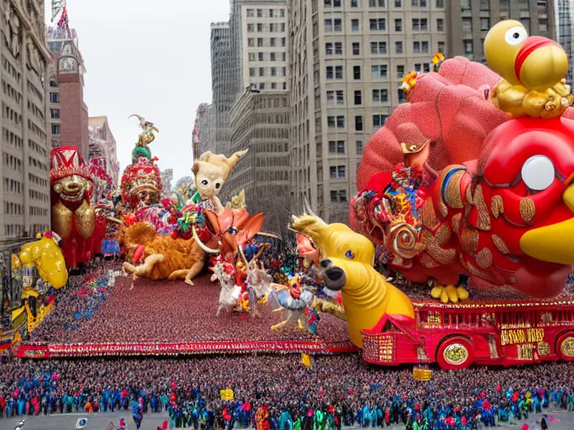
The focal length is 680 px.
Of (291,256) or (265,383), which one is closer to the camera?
(265,383)

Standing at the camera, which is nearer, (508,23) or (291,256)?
(508,23)

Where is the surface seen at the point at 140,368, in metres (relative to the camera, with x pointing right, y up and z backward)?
(-4.82, -5.05, -22.28)

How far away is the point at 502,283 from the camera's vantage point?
21566 millimetres

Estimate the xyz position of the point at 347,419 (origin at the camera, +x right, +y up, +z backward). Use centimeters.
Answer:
(163, -552, -1833)

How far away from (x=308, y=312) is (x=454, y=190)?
7.16m

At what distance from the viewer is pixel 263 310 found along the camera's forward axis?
91.5 ft

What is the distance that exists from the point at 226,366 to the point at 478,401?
824cm

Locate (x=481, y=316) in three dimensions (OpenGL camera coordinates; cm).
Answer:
(624, -324, -2188)

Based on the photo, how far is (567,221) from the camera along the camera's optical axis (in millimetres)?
18140

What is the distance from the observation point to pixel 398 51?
53754mm

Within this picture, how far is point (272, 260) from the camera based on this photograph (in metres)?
37.4

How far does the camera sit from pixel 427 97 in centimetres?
2535

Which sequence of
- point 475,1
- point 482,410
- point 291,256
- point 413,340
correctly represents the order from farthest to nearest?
point 475,1, point 291,256, point 413,340, point 482,410

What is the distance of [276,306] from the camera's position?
2732 cm

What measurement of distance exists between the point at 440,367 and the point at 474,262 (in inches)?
141

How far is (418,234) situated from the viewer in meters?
23.4

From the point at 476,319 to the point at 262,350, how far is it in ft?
24.1

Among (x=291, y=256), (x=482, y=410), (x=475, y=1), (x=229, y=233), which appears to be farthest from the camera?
(x=475, y=1)

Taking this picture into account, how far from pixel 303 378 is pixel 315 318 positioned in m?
3.88

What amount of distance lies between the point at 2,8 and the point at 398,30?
29315 millimetres

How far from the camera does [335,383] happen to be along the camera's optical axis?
65.5 ft

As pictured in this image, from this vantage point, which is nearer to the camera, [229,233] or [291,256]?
[229,233]
